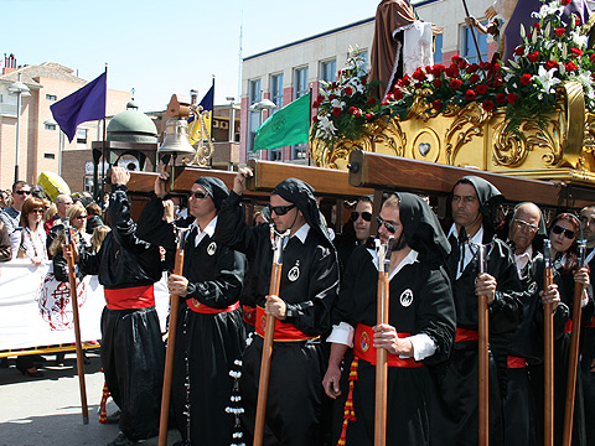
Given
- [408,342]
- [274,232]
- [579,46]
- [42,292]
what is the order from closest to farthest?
[408,342] < [274,232] < [579,46] < [42,292]

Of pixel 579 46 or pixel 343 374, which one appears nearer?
pixel 343 374

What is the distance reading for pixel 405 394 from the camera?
11.8 ft

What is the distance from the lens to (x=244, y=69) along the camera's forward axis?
32.7 metres

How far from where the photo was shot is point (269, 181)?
4901mm

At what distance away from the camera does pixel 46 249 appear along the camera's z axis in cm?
820

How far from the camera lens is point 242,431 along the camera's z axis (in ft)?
15.1

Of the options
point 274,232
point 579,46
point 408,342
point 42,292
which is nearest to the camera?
point 408,342

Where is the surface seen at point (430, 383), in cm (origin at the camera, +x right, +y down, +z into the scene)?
(76, 91, 377)

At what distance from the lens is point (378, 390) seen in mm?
3251

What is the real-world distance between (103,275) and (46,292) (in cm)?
236

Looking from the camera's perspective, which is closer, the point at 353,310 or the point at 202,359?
the point at 353,310

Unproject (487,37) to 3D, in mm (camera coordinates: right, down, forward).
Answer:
(5450, -5314, 19210)

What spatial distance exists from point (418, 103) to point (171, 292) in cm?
329

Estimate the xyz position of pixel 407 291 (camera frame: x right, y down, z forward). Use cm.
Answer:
(60, 38, 365)

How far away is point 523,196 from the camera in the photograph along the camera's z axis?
5.08m

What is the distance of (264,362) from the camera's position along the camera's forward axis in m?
3.79

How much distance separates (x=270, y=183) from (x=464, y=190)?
4.67 feet

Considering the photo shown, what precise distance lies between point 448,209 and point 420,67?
2250 mm

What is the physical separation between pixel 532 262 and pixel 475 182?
695mm

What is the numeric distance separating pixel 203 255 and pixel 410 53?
333cm

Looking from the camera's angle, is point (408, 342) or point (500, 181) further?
point (500, 181)

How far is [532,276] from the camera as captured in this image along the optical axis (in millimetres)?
4392
